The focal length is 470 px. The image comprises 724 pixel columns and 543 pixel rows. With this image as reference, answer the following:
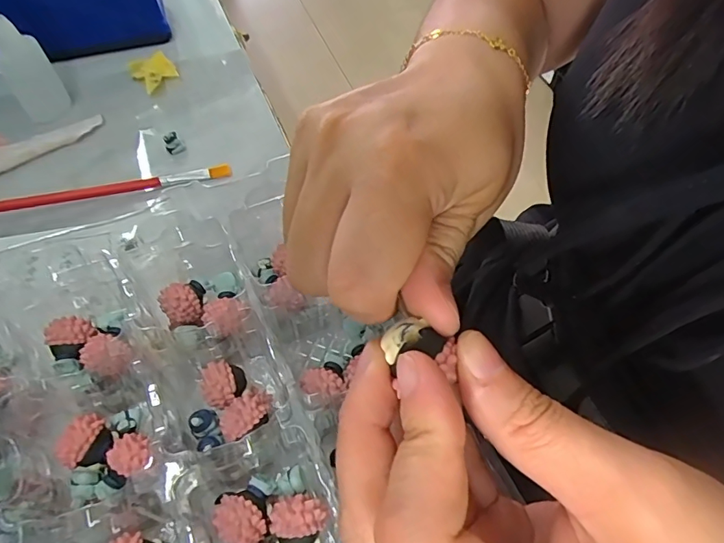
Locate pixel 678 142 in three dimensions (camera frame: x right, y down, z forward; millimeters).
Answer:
(92, -37, 135)

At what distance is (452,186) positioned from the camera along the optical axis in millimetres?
126

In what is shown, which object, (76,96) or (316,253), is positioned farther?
(76,96)

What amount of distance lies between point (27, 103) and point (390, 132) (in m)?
0.340

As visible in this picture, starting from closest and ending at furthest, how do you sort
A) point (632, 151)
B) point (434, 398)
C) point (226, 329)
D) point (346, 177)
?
point (434, 398)
point (346, 177)
point (632, 151)
point (226, 329)

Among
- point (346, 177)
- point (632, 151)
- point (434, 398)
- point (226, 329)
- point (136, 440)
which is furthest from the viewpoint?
point (226, 329)

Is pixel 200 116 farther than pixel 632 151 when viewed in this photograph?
Yes

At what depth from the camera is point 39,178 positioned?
31.0 cm

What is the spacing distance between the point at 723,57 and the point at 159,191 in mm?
291

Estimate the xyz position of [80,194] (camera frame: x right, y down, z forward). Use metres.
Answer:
(-0.176, -0.048, 0.292)

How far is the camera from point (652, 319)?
0.455 feet

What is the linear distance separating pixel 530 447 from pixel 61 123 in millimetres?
381

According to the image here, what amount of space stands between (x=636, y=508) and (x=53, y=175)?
14.13 inches

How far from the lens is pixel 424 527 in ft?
0.281

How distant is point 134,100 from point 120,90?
17 mm

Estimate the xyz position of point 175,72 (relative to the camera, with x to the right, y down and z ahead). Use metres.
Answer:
(-0.150, -0.160, 0.376)

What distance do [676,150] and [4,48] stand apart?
1.272 ft

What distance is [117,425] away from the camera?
194 mm

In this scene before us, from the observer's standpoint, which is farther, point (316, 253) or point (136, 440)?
point (136, 440)

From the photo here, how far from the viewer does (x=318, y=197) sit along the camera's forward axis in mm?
130

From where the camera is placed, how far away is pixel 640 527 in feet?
0.298

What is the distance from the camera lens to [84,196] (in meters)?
0.293

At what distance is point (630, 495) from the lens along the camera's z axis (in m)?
0.093
